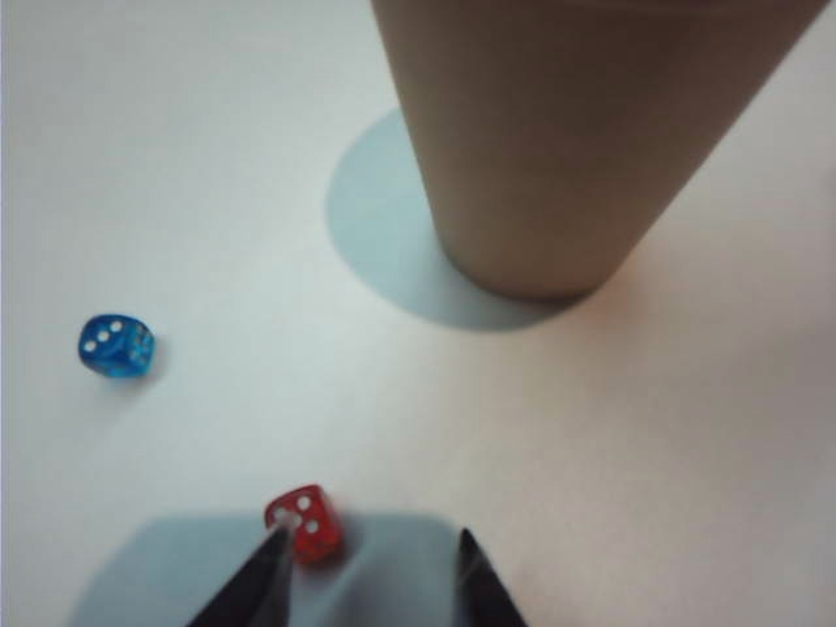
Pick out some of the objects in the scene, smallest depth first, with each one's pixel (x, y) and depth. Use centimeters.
1. brown cup: [547, 137], 8.3 cm
2. red die: [316, 525], 11.6 cm
3. blue die: [109, 345], 13.1 cm

